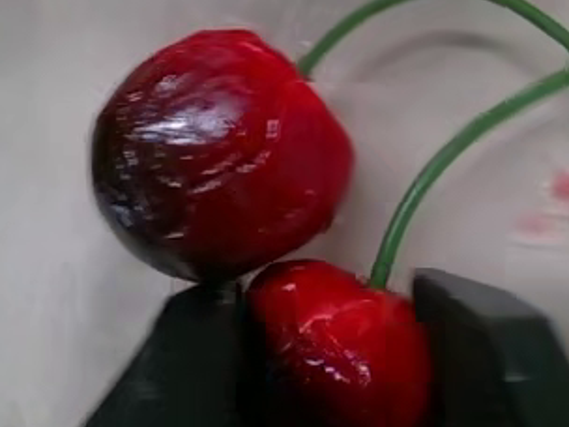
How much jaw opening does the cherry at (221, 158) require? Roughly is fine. 3 cm
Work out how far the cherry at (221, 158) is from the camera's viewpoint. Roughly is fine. 8 cm
